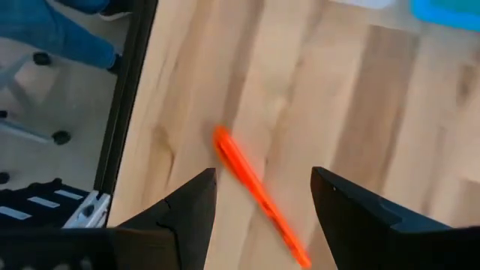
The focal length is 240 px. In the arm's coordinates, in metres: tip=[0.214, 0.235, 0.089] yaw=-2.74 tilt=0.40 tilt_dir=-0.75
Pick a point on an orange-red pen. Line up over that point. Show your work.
Orange-red pen: pixel (255, 187)
Going straight down, the gripper lands at: (276, 158)
Error right in the image ≈ -0.017 m
Error up in the image ≈ -0.023 m
Image right, in the arm's axes = (cos(yaw), sin(yaw)) = (cos(-2.74), sin(-2.74)) = (-0.920, -0.391)
Image up, in the arm's axes = (-sin(yaw), cos(yaw)) = (0.391, -0.920)
Move = error right × image right + error up × image up = -0.017 × (-0.920, -0.391) + (-0.023) × (0.391, -0.920) = (0.007, 0.028) m
Target = tip + move = (0.214, 0.235) + (0.007, 0.028) = (0.221, 0.263) m
Distance to move = √(0.007² + 0.028²) = 0.029 m
Already lined up (within 0.02 m)? 0.029 ≥ 0.02, so no
